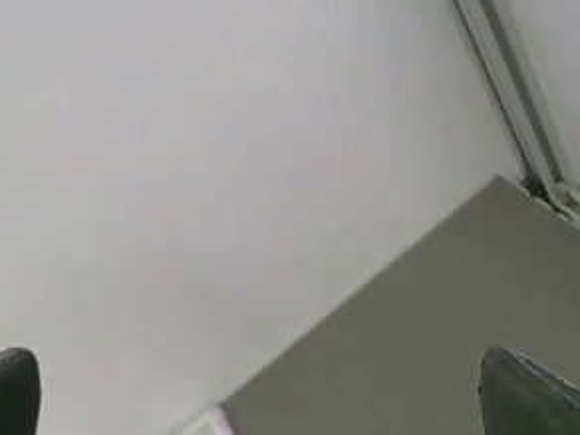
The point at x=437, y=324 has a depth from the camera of 24 inches.
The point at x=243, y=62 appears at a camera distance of 21 inches.
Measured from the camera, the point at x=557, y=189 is 27 inches away.
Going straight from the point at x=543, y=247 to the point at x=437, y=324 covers 4 inches.
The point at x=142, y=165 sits 22 inches from the camera.
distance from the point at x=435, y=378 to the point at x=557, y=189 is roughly 9 inches
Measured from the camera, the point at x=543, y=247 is 24 inches away.
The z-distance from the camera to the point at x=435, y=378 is 23 inches.
